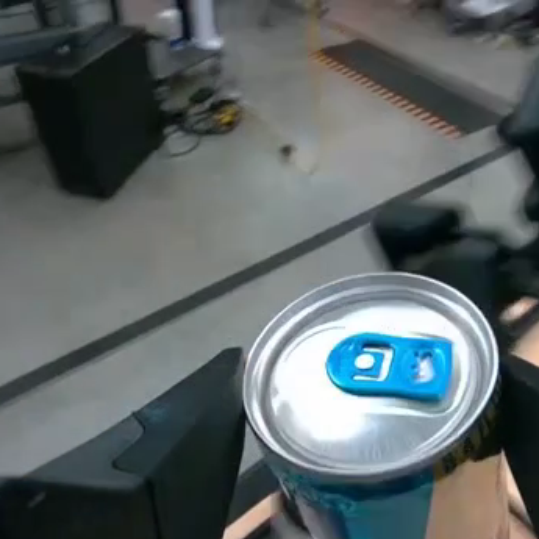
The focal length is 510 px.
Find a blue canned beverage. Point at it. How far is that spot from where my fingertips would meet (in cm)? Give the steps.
Where the fingertips would meet: pixel (371, 374), depth ≈ 11.0 cm
Blue canned beverage: pixel (374, 383), depth ≈ 9.4 cm
Forward = object depth - fingertip depth = 9.4 - 11.0 = -1.6 cm
Right of the fingertips ≈ -0.1 cm
Down from the fingertips ≈ -0.1 cm
Distance = sqrt(forward^2 + right^2 + down^2) = sqrt((-1.6)^2 + (-0.1)^2 + (-0.1)^2) = 1.6 cm
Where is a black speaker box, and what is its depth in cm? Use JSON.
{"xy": [86, 85], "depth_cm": 197.6}
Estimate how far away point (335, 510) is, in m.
0.091
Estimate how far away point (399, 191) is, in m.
2.438
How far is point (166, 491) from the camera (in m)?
0.064
